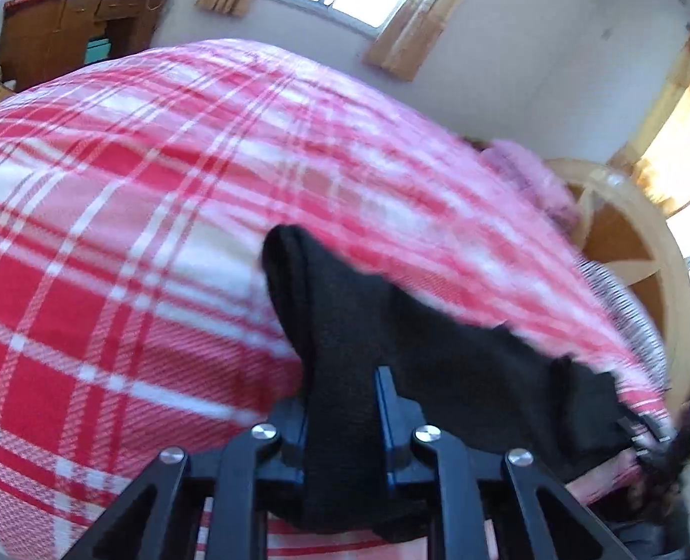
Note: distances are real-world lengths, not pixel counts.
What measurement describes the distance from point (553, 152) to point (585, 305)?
1568 mm

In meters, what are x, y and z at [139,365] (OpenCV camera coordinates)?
(-0.085, 0.034, 0.102)

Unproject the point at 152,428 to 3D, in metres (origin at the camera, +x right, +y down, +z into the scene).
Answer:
(-0.074, 0.056, 0.090)

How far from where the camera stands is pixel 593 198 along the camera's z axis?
1.238m

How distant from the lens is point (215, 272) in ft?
0.501

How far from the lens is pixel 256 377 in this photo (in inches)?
5.16

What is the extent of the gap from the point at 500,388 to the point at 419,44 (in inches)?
88.47

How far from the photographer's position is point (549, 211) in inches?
45.84

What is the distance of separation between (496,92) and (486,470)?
268.1 centimetres

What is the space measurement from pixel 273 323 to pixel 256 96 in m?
0.408

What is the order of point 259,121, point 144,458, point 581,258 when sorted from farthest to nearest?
1. point 581,258
2. point 259,121
3. point 144,458

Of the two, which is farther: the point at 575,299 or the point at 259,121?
the point at 575,299

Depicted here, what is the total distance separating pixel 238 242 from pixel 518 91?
273.2 centimetres

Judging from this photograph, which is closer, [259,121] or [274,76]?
[259,121]

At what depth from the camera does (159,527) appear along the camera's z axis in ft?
0.121

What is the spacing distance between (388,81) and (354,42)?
389 mm

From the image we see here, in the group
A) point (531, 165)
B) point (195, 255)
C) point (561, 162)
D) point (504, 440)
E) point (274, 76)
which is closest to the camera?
point (195, 255)

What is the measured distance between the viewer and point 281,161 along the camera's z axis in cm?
27.9

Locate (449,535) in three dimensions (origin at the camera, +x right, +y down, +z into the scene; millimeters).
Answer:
(20, 48, 40)

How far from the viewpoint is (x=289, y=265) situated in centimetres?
12.6

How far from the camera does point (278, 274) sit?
0.421 feet

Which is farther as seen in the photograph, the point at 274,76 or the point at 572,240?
the point at 572,240

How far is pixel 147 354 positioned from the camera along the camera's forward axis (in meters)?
0.107
